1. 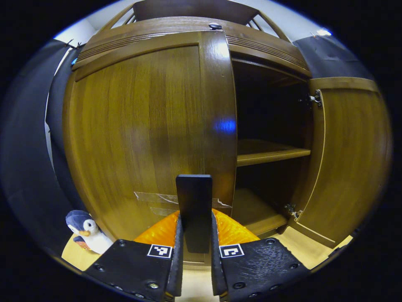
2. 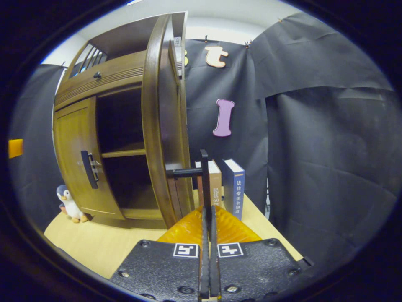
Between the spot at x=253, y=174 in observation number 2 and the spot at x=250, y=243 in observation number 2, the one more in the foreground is the spot at x=250, y=243 in observation number 2.
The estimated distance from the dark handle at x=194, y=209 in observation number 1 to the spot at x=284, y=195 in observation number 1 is 38.7 centimeters.
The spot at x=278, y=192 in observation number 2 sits 82.8 centimeters from the camera.
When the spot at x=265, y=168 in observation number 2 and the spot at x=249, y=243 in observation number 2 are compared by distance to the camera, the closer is the spot at x=249, y=243 in observation number 2.
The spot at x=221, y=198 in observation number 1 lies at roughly 17.6 centimeters from the camera.
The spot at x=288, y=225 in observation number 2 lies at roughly 57.5 centimeters from the camera.
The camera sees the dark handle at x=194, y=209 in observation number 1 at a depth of 11.5 centimeters.
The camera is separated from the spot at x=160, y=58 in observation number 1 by 13.3 centimeters.
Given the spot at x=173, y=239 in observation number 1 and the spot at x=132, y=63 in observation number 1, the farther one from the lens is the spot at x=132, y=63 in observation number 1.
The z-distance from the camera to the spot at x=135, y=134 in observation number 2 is 59.1 centimeters.
